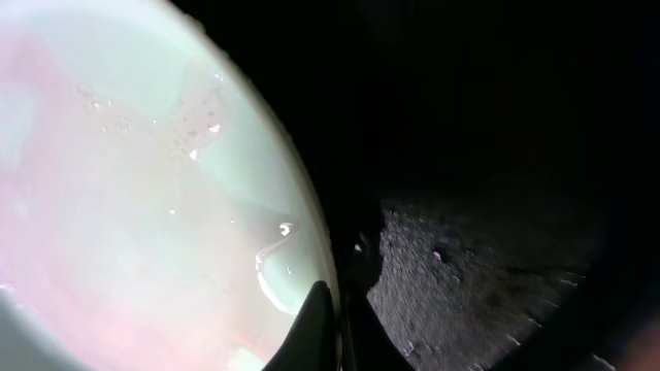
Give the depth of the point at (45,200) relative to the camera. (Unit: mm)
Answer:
120 millimeters
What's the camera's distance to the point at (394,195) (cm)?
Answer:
12.2 centimeters
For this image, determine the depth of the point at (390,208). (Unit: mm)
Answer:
123 millimeters
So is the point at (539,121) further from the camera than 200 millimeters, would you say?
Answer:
No
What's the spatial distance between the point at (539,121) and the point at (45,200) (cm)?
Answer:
17.5 centimeters
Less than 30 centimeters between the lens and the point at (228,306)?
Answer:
Yes
